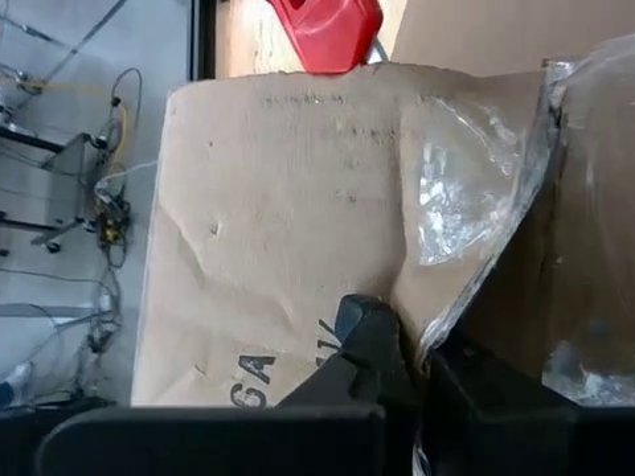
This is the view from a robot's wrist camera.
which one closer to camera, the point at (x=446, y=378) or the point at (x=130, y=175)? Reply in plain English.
Checking the point at (x=446, y=378) against the point at (x=130, y=175), the one with less depth is the point at (x=446, y=378).
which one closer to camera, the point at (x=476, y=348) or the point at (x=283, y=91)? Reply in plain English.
Checking the point at (x=476, y=348) against the point at (x=283, y=91), the one with less depth is the point at (x=476, y=348).
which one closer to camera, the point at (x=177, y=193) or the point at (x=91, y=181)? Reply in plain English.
Checking the point at (x=177, y=193) against the point at (x=91, y=181), the one with less depth is the point at (x=177, y=193).
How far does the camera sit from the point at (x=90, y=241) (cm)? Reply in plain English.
In this image, the depth of the point at (x=90, y=241) is roughly 271.4 cm.
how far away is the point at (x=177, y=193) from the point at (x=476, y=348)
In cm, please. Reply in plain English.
A straight line from the point at (x=476, y=348) to the point at (x=177, y=193) would be 12.9 cm long.
